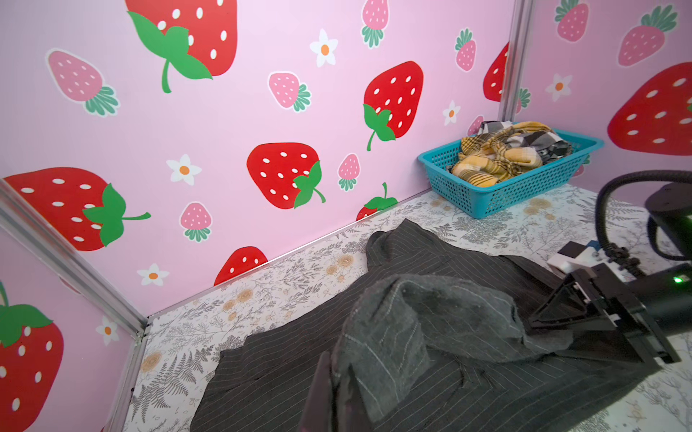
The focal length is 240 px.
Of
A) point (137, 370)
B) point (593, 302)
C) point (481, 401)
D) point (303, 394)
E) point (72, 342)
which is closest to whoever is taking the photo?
point (593, 302)

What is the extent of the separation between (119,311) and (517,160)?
0.986 m

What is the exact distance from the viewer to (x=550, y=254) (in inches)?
18.83

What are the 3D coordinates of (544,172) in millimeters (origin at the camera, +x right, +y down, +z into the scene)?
(468, -115, 545)

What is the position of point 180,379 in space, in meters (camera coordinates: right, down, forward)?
(-0.304, 0.279, 0.472)

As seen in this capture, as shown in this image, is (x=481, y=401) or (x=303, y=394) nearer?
(x=481, y=401)

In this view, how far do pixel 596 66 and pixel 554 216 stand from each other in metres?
0.336

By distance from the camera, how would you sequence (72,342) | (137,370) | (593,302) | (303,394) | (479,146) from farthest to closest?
(479,146)
(137,370)
(72,342)
(303,394)
(593,302)

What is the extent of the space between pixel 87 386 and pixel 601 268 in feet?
2.721

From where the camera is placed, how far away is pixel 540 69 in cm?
65.0

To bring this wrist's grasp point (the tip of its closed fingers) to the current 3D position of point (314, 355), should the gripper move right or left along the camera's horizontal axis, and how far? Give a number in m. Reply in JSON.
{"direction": "left", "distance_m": 0.039}

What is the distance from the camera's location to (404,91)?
622mm

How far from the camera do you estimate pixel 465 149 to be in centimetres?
70.0

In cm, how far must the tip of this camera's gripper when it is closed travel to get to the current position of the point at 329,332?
39.5

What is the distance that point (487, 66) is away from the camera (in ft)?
2.224

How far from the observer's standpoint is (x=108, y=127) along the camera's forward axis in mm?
446

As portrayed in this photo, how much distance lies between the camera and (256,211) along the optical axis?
2.015 ft

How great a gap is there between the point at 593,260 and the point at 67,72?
2.692 feet

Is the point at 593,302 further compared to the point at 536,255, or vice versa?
the point at 536,255

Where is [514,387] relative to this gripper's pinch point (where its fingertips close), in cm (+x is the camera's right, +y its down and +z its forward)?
(24.4, 15.4, 23.5)

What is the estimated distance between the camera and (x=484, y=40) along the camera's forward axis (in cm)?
64.2

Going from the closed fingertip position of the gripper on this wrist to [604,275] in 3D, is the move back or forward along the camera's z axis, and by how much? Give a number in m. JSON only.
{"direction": "forward", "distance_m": 0.179}

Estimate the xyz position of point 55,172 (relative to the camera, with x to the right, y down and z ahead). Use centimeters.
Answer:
(-51.6, -9.4, 44.4)

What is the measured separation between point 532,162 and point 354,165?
40.7 centimetres

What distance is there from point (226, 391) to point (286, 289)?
215 mm

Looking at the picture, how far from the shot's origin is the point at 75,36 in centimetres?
38.5

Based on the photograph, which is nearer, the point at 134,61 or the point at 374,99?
the point at 134,61
